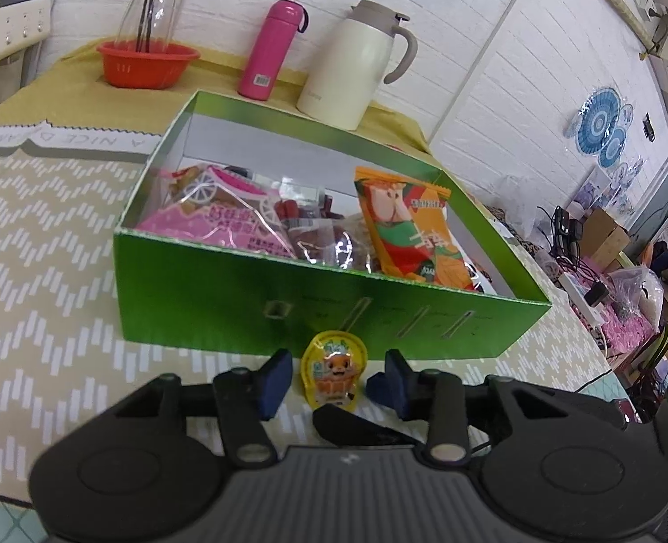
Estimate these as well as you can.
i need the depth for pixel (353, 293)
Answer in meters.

Its depth is about 0.148 meters.

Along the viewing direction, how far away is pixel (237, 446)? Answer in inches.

I'd estimate 2.4 inches.

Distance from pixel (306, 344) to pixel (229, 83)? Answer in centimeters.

I get 57.8 centimeters.

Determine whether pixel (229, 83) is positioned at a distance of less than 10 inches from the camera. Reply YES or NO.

NO

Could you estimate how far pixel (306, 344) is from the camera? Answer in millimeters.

Looks like 170 millimeters.

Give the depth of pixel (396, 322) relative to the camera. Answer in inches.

Roughly 6.8 inches from the viewpoint.

